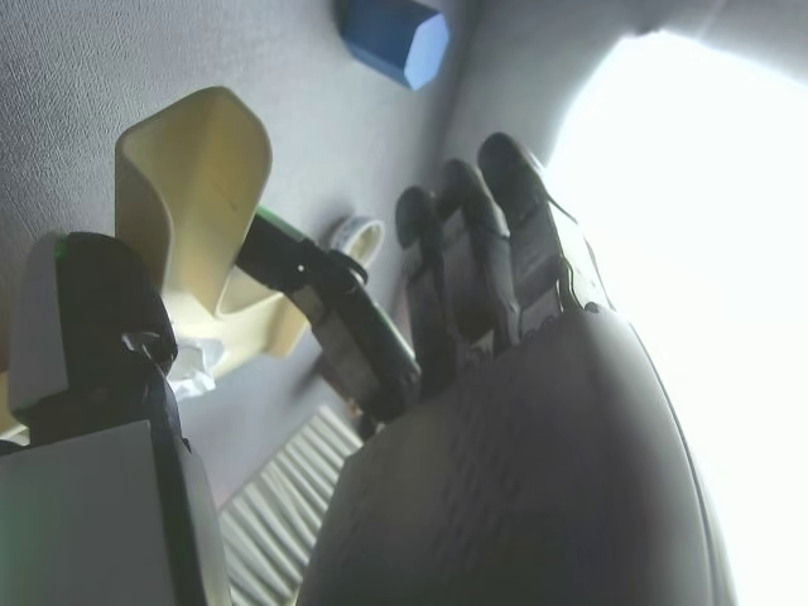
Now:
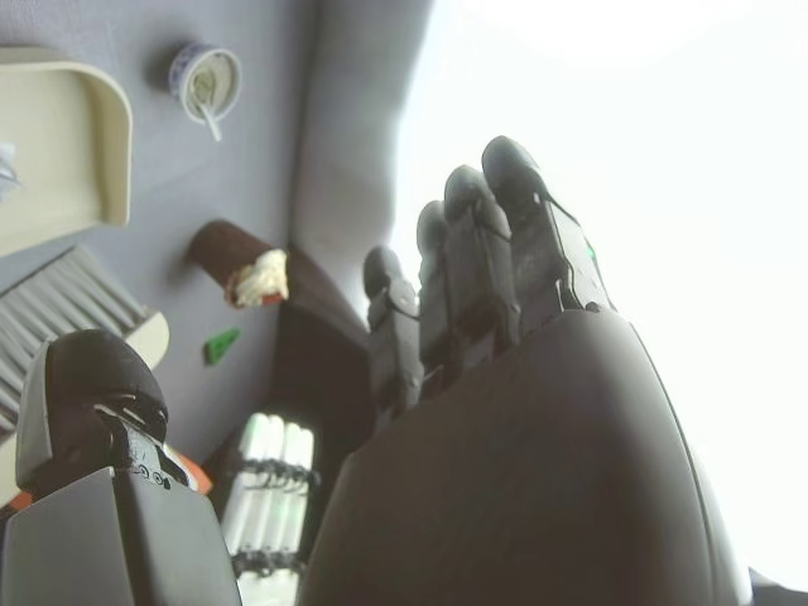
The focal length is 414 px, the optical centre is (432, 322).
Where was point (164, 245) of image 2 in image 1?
[300, 364]
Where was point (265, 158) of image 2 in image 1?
[381, 282]
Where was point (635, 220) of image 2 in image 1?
[742, 346]
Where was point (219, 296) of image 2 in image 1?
[327, 395]
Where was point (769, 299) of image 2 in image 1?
out of view
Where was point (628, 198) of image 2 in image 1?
[733, 327]
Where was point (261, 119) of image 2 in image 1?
[384, 255]
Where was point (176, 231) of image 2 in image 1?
[310, 352]
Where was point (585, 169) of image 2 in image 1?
[689, 300]
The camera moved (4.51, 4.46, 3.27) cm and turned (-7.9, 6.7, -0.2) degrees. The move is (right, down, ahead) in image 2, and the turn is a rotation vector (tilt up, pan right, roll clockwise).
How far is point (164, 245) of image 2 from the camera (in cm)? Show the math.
In image 1: (300, 364)
Lens distortion: small
Corrected for the turn = (300, 364) rotated by (7.9, -6.7, 0.2) degrees = (245, 307)
Disparity in x = 245 - 164 = 81 px
Pixels from centre = 245 - 432 = -187 px
Depth = (focal length × move right - pixels from centre × move ahead) / disparity = (414 × 4.51 - (-187) × 3.27) / 81 = (1867.14 - (-611.49)) / 81 = 2478.63 / 81 = 30.6 cm
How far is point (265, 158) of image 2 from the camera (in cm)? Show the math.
In image 1: (381, 282)
Lens distortion: small
Corrected for the turn = (381, 282) rotated by (7.9, -6.7, 0.2) degrees = (329, 221)
Disparity in x = 329 - 265 = 64 px
Pixels from centre = 329 - 432 = -103 px
Depth = (focal length × move right - pixels from centre × move ahead) / disparity = (414 × 4.51 - (-103) × 3.27) / 64 = (1867.14 - (-336.81)) / 64 = 2203.95 / 64 = 34.4 cm
